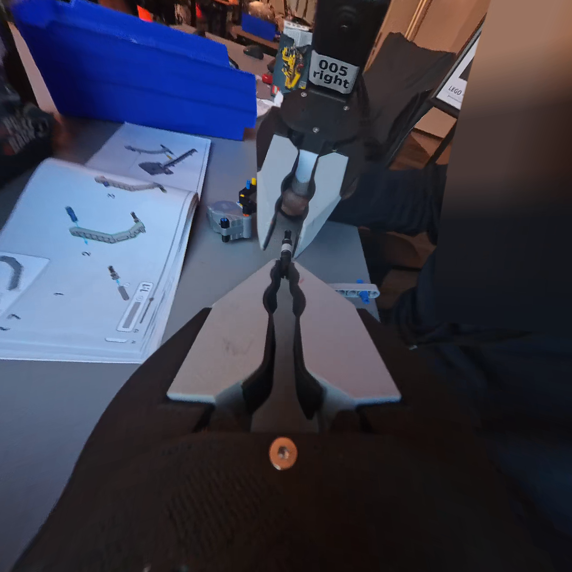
In terms of depth, which comes first from the camera: the surface at (279, 83) or the surface at (398, 326)?
Answer: the surface at (398, 326)
the depth at the surface at (302, 354)? (in cm) Round it.
Answer: 8 centimeters
What's the spatial distance between the surface at (17, 440) and the surface at (302, 354)? (in cm) Round it.
Answer: 16 centimeters
